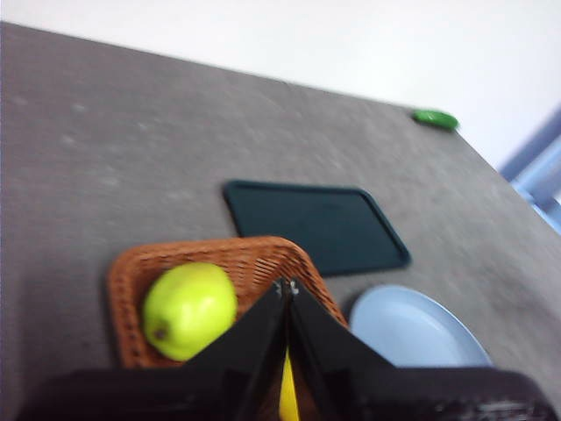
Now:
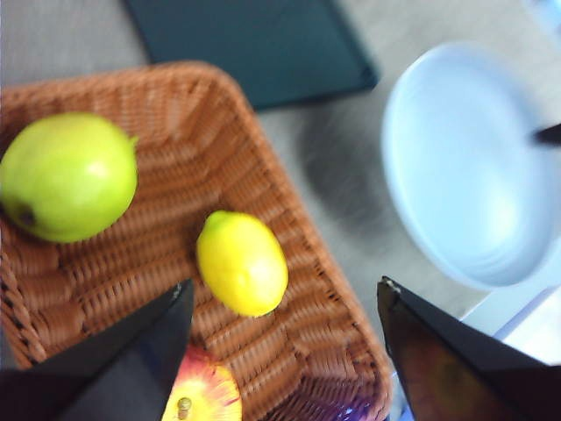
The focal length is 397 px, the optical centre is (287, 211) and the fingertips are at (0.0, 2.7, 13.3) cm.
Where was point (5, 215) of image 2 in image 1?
[144, 333]
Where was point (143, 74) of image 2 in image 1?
[239, 241]
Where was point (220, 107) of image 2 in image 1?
[294, 265]
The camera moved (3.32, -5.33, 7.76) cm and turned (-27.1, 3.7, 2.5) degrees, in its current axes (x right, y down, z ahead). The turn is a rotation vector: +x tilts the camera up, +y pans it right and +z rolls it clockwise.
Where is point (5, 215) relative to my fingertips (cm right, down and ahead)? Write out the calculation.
Match in image 1: (144, 333)
Lens distortion: small
With the camera's turn undone = (144, 333) rotated by (27.1, -3.7, -2.5) degrees = (121, 148)
Disparity in x = 121 − 5 = 116 px
Pixels from centre = 121 − 287 = -166 px
Depth = (focal length × move right − pixels from centre × move ahead) / disparity = (397 × 3.32 − (-166) × 7.76) / 116 = (1318.04 − (-1288.16)) / 116 = 2606.2 / 116 = 22.5 cm
Right of the camera ≈ -15.8 cm
Down from the camera ≈ 0.2 cm
From the fingertips = (right, down, depth) − fingertips = (-15.8, 0.2, 22.5) − (0.0, 2.7, 13.3) = (-15.8, -2.5, 9.2) cm
Between the fingers? no
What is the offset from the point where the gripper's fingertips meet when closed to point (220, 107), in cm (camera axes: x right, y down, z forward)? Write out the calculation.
Match in image 1: (294, 265)
Lens distortion: small
With the camera's turn undone = (294, 265) rotated by (27.1, -3.7, -2.5) degrees = (266, 72)
Disparity in x = 266 − 220 = 46 px
Pixels from centre = 266 − 287 = -21 px
Depth = (focal length × move right − pixels from centre × move ahead) / disparity = (397 × 3.32 − (-21) × 7.76) / 46 = (1318.04 − (-162.96)) / 46 = 1481 / 46 = 32.2 cm
Right of the camera = (x − centre x) × depth / focal length = (220 − 287) × 32.2 / 397 = -5.4 cm
Down from the camera = (y − centre y) × depth / focal length = (107 − 211) × 32.2 / 397 = -8.4 cm
From the fingertips = (right, down, depth) − fingertips = (-5.4, -8.4, 32.2) − (0.0, 2.7, 13.3) = (-5.4, -11.1, 18.9) cm
Between the fingers? no
